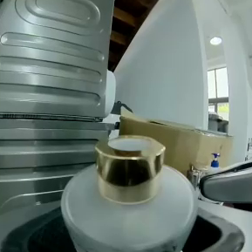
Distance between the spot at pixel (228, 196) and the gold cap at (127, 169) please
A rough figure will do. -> around 5 in
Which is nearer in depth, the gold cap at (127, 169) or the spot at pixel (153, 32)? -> the gold cap at (127, 169)
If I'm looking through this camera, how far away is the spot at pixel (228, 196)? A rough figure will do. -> around 4 in
